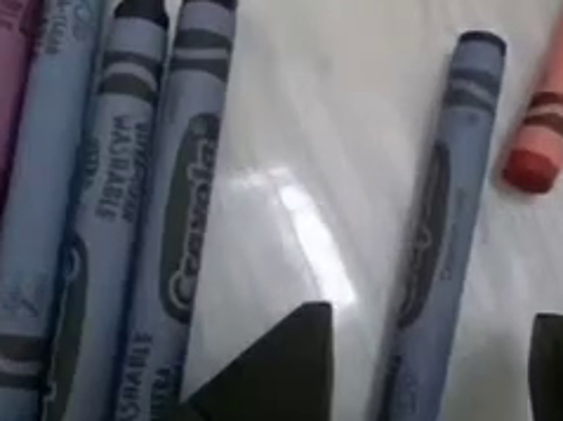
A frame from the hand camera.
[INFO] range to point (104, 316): 3.9 in.
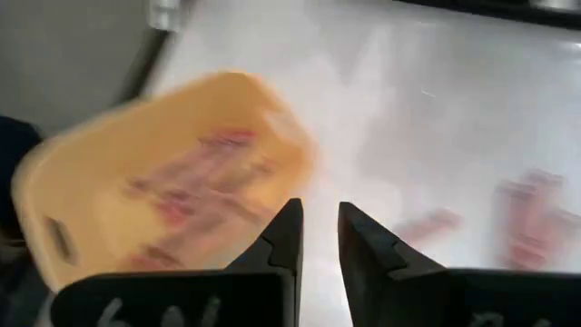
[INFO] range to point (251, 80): 7.9 in.
